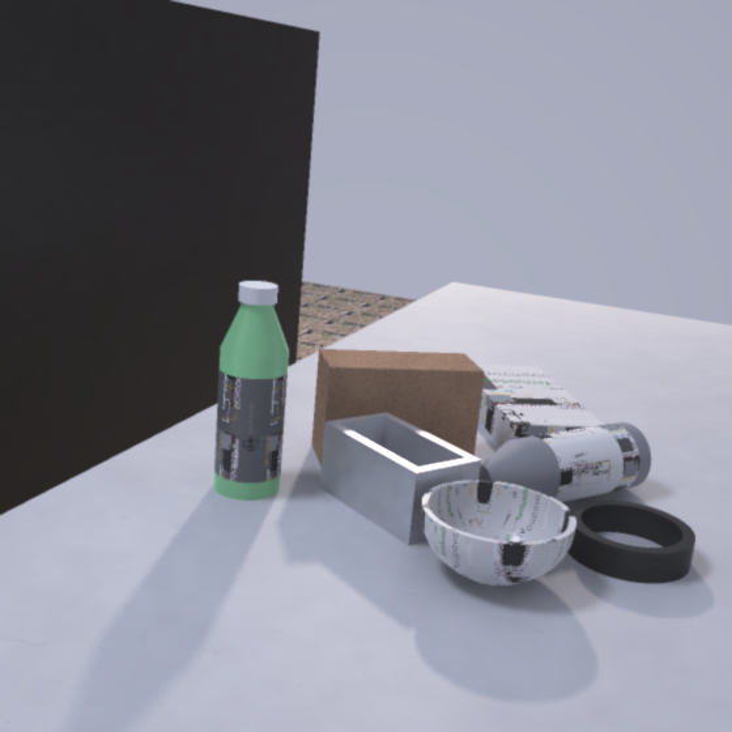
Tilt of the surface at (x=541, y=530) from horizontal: 61°
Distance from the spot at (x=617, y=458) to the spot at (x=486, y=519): 6.4 inches
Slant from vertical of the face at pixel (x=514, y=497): 6°
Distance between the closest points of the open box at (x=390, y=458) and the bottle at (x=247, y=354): 1.3 inches
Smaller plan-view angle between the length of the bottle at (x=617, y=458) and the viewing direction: 55°
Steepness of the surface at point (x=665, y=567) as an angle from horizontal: 90°
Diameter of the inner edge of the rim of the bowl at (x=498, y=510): 3.9 inches
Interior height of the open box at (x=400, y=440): 2.0 inches
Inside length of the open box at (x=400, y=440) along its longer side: 4.1 inches
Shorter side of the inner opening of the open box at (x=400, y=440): 1.9 inches
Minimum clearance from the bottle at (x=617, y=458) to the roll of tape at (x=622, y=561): 1.0 inches
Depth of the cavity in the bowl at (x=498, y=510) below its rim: 1.8 inches
